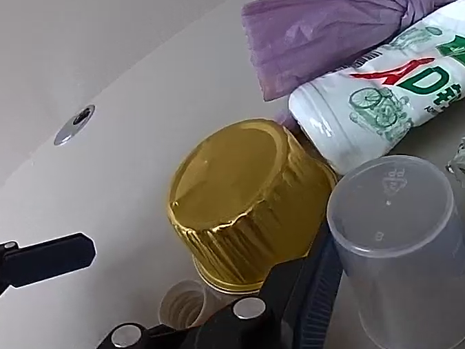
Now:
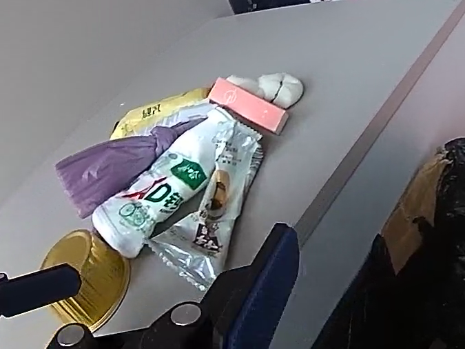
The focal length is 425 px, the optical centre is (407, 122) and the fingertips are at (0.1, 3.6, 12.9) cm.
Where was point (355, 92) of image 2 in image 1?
out of view
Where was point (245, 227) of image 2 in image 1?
out of view
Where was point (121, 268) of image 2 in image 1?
[326, 194]
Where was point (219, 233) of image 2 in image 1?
out of view
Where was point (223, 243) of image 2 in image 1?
out of view
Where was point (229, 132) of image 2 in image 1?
out of view
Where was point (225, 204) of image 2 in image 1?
out of view
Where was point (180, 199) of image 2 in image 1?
[457, 96]
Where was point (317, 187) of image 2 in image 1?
out of view
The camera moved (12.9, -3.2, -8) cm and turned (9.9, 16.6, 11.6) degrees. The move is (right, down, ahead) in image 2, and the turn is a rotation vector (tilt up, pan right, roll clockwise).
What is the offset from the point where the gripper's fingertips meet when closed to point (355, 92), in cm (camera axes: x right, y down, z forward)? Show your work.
Match in image 1: out of view, so can't triangulate
Estimated depth: about 35.9 cm
Right of the camera = (x - centre x) * depth / focal length = (355 - 407) * 35.9 / 425 = -4.4 cm
Down from the camera = (y - centre y) * depth / focal length = (92 - 122) * 35.9 / 425 = -2.5 cm
Offset = (right, down, depth) - fingertips = (-4.4, -2.5, 35.9) - (0.1, 3.6, 12.9) = (-4.5, -6.1, 23.0) cm
Would closing now pinch that exact spot? no
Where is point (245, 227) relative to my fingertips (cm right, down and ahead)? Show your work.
Match in image 1: out of view, so can't triangulate
Estimated depth: about 25.8 cm
Right of the camera: about -10.6 cm
Down from the camera: about 6.9 cm
Offset = (right, down, depth) - fingertips = (-10.6, 6.9, 25.8) - (0.1, 3.6, 12.9) = (-10.7, 3.3, 12.9) cm
Would closing now pinch that exact spot? no
